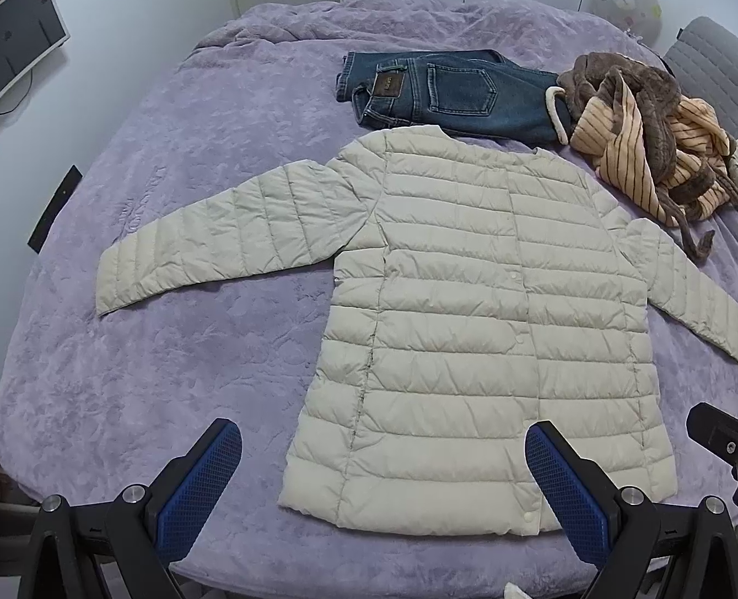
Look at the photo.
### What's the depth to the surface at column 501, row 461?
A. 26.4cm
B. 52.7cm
A

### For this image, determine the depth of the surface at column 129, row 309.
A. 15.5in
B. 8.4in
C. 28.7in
A

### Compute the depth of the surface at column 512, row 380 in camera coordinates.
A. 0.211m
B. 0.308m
B

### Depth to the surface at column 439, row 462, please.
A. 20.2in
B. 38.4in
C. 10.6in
C

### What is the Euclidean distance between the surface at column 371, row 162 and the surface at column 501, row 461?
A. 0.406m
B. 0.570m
A

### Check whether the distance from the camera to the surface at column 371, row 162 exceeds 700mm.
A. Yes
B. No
B

